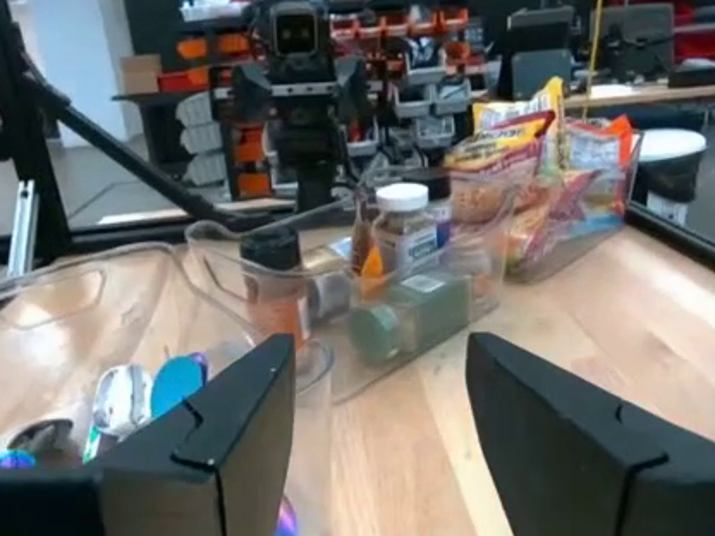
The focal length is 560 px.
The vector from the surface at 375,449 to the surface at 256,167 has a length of 2680mm.
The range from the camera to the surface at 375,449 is 344mm.
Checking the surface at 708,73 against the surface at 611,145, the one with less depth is the surface at 611,145.
